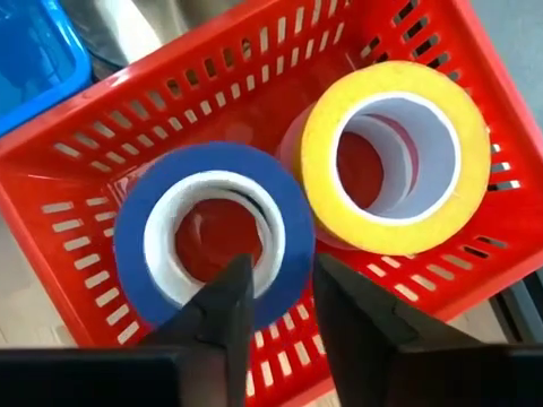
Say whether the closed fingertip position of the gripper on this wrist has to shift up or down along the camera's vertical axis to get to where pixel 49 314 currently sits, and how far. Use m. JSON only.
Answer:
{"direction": "down", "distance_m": 0.032}

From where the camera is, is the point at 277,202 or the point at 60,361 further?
the point at 277,202

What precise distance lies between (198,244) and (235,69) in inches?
2.99

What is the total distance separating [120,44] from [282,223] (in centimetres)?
10.5

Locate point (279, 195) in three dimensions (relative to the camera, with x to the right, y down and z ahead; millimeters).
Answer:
(2, -3, 113)

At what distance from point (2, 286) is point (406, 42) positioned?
0.197 m

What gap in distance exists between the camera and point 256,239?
162 millimetres

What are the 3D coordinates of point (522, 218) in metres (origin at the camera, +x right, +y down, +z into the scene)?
(0.084, 0.005, 0.126)

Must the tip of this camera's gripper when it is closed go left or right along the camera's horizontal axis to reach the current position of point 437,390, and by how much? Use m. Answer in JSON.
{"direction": "right", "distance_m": 0.017}

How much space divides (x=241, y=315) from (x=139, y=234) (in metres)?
0.050

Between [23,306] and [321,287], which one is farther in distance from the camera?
[23,306]

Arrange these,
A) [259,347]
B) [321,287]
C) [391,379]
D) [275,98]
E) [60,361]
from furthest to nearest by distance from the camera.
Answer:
[275,98]
[259,347]
[321,287]
[391,379]
[60,361]

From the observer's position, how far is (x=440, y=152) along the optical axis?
119 millimetres

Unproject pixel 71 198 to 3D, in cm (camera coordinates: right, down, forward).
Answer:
(-7.1, -0.2, 12.6)

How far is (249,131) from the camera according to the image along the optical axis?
0.533 feet

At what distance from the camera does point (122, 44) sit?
15.0 cm

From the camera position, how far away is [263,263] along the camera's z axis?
11.6 cm

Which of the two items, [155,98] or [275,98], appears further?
[275,98]

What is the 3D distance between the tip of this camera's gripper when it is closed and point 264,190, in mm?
24

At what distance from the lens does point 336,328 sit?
0.278 feet

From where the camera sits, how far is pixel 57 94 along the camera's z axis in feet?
0.339

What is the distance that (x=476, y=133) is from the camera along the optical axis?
11.6cm

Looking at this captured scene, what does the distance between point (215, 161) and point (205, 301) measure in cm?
5.1

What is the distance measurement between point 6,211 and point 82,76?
0.148 ft

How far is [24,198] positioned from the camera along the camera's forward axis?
0.106 m

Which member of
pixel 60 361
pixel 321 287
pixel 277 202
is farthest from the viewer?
pixel 277 202

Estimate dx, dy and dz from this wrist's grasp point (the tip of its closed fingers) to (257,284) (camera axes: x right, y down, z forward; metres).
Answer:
(-0.009, 0.007, 0.005)
